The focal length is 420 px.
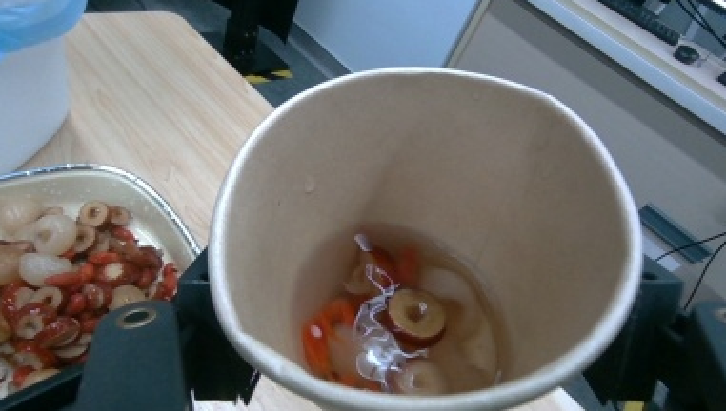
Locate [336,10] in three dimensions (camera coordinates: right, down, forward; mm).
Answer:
(-110, -816, 1726)

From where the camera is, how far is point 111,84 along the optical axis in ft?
1.63

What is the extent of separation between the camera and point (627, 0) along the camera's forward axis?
1.39 m

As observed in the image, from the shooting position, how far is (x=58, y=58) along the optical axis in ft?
1.23

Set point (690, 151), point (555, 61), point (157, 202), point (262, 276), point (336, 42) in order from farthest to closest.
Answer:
1. point (336, 42)
2. point (555, 61)
3. point (690, 151)
4. point (157, 202)
5. point (262, 276)

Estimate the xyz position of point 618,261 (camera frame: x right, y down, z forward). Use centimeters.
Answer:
(4.2, 0.9, 6.7)

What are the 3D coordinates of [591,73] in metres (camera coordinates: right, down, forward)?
(0.673, -0.389, 1.195)

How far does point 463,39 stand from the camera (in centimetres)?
142.8

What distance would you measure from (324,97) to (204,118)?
0.47 m

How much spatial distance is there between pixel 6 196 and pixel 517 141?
275mm

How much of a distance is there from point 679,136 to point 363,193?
4.312 feet

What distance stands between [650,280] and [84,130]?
50.9 centimetres

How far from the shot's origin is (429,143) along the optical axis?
110 mm

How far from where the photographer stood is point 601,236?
0.244ft

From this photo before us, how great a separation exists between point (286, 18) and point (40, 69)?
1380 millimetres

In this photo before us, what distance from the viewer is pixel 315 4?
1.79 m

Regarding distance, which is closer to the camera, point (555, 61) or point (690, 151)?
point (690, 151)

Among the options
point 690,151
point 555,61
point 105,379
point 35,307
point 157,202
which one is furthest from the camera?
point 555,61

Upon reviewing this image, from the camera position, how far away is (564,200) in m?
0.09

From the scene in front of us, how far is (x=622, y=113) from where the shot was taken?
3.855 ft

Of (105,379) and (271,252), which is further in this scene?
(271,252)

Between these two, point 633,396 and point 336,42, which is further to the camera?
point 336,42

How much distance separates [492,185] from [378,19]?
166.7 cm
